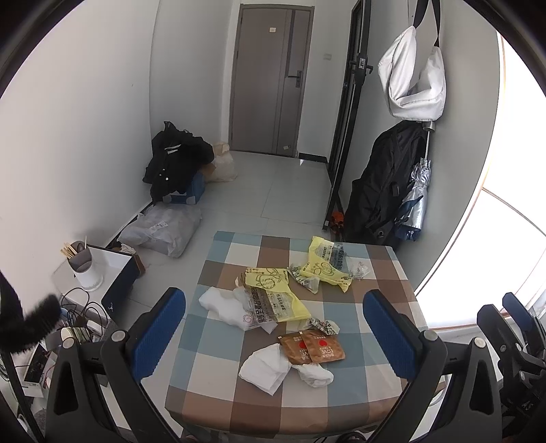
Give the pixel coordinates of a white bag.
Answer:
(400, 69)

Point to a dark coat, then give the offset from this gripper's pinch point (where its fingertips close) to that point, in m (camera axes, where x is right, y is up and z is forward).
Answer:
[382,184], offset (0.299, 0.164, 0.372)

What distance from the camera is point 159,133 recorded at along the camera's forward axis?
3.679 feet

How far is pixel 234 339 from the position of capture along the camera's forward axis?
11.19 inches

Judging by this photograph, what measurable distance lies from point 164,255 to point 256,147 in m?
1.967

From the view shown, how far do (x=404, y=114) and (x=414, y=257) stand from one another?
391 mm

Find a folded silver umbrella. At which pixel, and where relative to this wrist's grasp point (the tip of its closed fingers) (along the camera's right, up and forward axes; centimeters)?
(418, 191), offset (37.9, 14.1, 31.0)

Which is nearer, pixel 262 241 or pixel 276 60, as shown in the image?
pixel 262 241

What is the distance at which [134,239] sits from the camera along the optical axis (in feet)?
2.880

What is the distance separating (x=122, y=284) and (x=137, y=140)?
82.7 cm

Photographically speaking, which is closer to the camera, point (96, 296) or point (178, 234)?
point (96, 296)

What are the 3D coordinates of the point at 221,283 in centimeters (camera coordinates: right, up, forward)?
(-9.2, -9.4, 36.8)

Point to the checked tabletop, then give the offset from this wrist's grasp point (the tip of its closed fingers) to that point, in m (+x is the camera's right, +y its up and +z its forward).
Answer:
(382,273), offset (0.249, -0.057, 0.290)

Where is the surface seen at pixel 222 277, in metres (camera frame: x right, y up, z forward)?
(-0.092, -0.084, 0.379)

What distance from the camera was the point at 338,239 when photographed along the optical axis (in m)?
1.189

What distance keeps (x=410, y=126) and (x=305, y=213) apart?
1.001 meters

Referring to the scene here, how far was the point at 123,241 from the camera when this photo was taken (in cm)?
84.9

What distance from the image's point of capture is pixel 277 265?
0.419 metres

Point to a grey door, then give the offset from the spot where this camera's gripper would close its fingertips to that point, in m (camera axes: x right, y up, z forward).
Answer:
(270, 78), offset (-0.024, 1.798, 1.813)

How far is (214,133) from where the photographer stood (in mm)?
2146

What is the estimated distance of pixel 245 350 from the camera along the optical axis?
10.76 inches

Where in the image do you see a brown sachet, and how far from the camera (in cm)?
(312, 348), 26.8 cm

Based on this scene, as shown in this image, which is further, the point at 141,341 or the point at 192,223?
the point at 192,223
